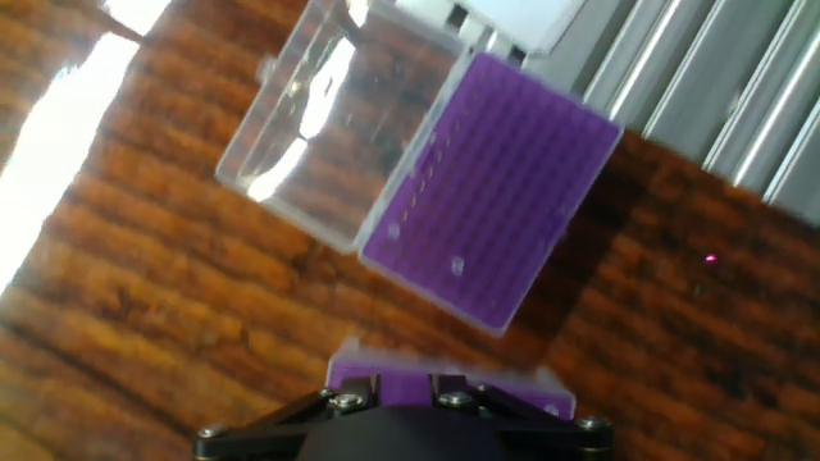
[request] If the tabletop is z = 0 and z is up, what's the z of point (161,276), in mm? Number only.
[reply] 0
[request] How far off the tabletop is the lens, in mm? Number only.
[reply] 326
